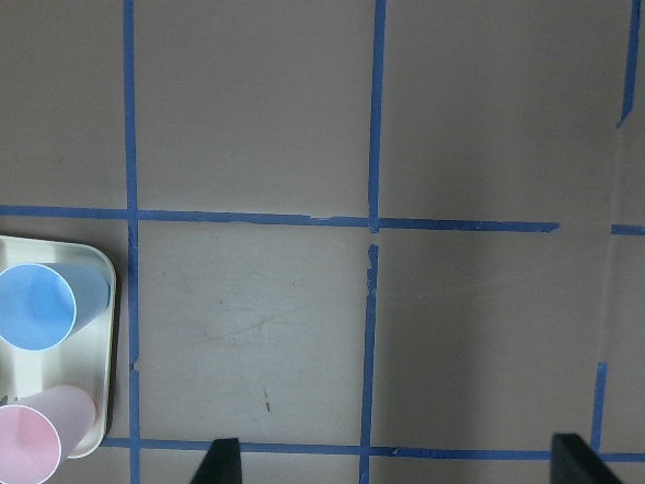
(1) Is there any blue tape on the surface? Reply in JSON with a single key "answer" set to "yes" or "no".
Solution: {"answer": "yes"}
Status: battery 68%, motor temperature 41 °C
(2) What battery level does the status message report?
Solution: The battery level is 68%.
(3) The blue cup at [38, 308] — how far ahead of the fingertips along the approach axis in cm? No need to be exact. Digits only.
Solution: 32
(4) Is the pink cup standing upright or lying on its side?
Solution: The pink cup is lying on its side.
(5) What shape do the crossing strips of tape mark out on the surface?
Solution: The strips of tape mark out a grid of rectangles.
